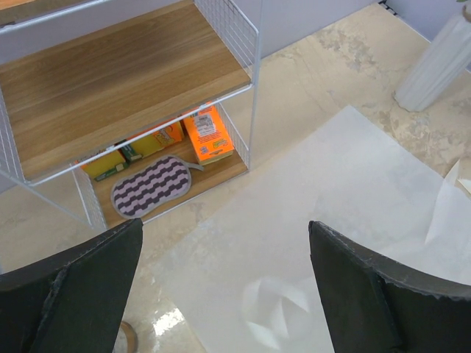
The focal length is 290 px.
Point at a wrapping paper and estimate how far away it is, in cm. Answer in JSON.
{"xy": [238, 277], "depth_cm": 51.1}
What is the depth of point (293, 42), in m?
0.753
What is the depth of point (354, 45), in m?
0.754
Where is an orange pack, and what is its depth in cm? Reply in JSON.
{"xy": [208, 134], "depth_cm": 56.2}
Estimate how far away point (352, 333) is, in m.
0.092
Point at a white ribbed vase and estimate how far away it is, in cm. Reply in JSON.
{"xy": [447, 56], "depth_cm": 53.0}
